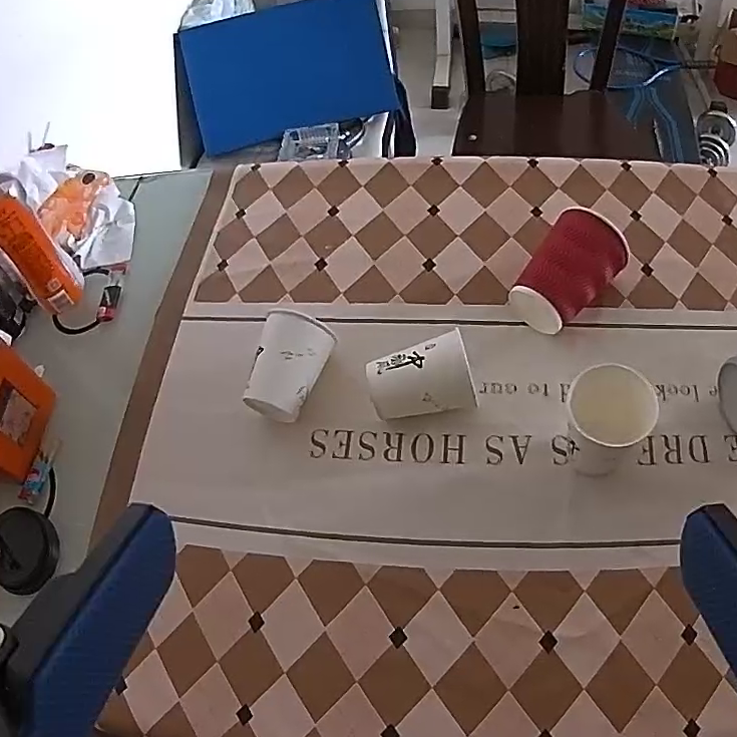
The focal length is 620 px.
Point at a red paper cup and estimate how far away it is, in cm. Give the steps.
Position in the image: (569, 269)
Endpoints: (522, 322), (608, 222)
Apparent span = sqrt((608 - 522)^2 + (322 - 222)^2) = 132 px
Physical span: about 13.2 cm
Distance = focal length * physical span / apparent span = 620 * 13.2 / 132 = 62.0 cm
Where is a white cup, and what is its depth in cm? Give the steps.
Position in the image: (289, 364)
Endpoints: (260, 412), (308, 317)
Apparent span = sqrt((308 - 260)^2 + (412 - 317)^2) = 106 px
Physical span: about 9.8 cm
Distance = focal length * physical span / apparent span = 620 * 9.8 / 106 = 57.3 cm
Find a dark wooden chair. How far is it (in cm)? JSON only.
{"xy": [544, 19], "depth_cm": 126.4}
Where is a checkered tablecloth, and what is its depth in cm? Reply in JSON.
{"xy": [419, 611], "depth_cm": 47.1}
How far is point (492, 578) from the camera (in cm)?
48.3
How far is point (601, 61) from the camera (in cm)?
134.9
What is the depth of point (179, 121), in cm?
121.9
